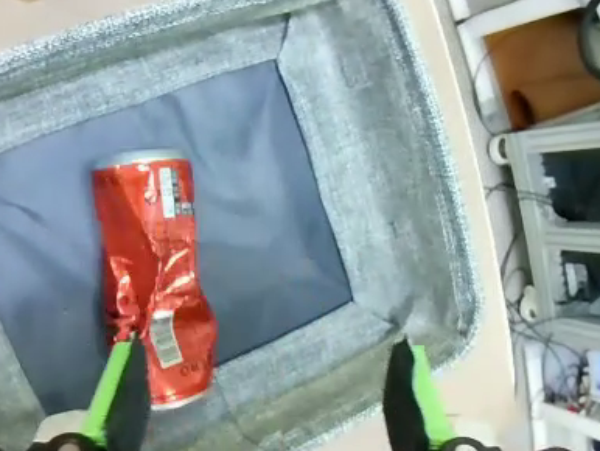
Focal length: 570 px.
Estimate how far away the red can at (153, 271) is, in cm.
28.3
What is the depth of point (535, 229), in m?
1.42
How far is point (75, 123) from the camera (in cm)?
29.2
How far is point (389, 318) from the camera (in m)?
0.35
